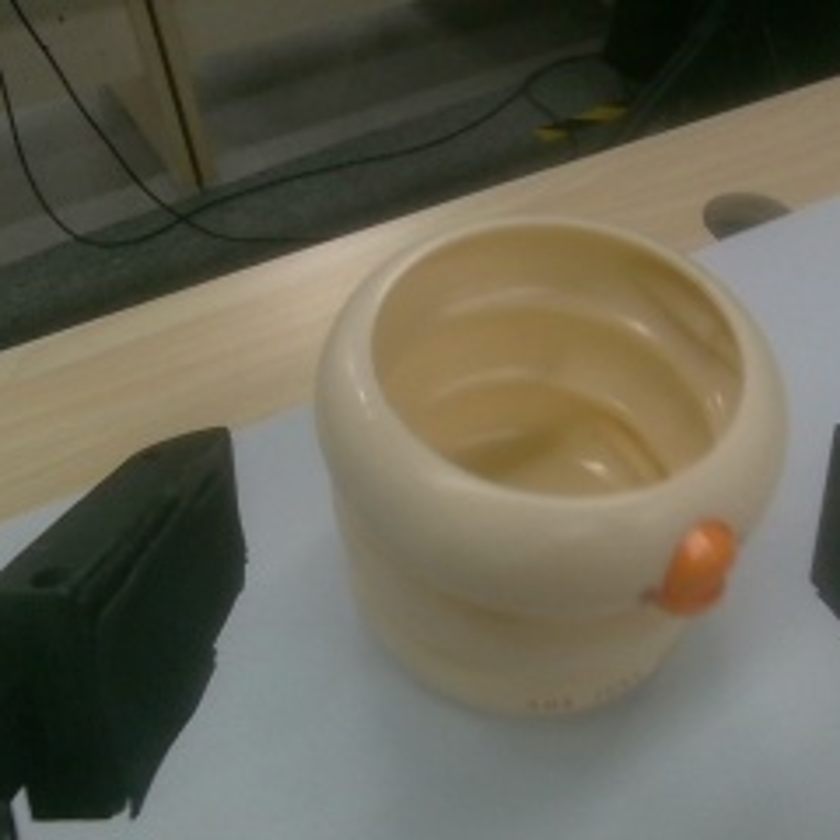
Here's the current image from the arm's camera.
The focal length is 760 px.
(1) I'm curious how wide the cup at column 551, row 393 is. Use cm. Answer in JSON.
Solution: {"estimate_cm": 8.9}
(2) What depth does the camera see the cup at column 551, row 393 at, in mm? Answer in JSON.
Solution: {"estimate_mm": 210}
